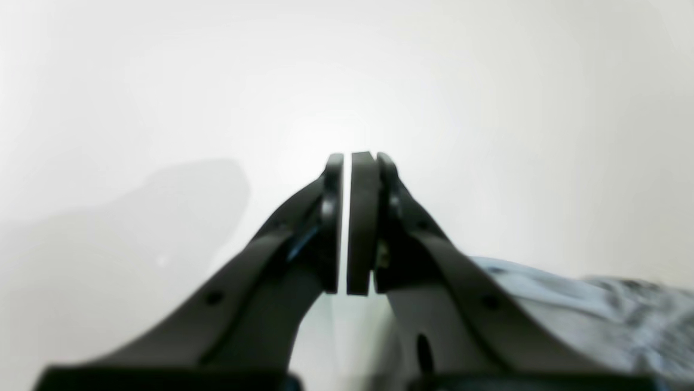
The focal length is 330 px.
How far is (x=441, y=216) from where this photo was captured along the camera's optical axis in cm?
22.8

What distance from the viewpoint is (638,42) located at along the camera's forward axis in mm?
348

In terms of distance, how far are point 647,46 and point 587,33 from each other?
126mm

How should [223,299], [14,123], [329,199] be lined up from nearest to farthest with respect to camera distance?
[223,299], [329,199], [14,123]

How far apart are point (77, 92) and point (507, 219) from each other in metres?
0.279

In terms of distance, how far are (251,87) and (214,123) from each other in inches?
1.08

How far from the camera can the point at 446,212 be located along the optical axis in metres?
0.230

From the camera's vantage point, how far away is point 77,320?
146 mm

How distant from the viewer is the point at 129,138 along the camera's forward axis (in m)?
0.151

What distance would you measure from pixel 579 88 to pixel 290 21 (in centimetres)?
28.1

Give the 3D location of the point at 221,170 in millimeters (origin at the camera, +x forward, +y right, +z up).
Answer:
(168, -64, 13)

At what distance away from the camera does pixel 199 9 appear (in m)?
0.163

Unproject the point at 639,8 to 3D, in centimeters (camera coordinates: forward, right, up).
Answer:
(35.0, 33.6, 21.4)

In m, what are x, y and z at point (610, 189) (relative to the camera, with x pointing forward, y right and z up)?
(0.322, 0.273, 0.006)

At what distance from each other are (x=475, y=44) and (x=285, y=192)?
18.5 cm

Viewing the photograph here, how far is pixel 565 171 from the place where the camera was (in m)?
0.289

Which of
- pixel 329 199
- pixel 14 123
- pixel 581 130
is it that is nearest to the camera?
pixel 329 199

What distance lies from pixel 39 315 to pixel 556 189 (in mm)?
354

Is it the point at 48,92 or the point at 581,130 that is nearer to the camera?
the point at 48,92

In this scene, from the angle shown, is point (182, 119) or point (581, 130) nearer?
point (182, 119)

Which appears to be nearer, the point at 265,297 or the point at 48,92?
the point at 265,297

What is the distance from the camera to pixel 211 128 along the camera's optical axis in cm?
16.5

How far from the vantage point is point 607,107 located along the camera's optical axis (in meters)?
0.321
